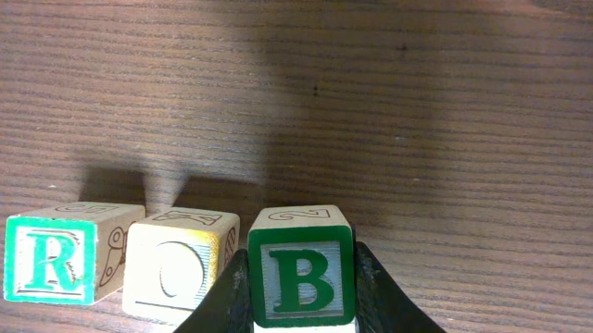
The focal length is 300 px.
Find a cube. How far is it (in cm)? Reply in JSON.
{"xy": [183, 240], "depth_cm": 9.3}
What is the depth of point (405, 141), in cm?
11.9
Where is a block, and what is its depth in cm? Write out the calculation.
Position in the image: (299, 241)
Edges: (250, 268), (352, 264)
Size in the image = √((352 − 250)² + (268 − 264)²) = 102 px
Actual size ≈ 2.8 cm
Distance from the camera = focal length × actual size ÷ size in the image = 300 × 2.8 ÷ 102 = 8.2 cm
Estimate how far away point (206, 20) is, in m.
0.121
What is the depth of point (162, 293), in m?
0.093
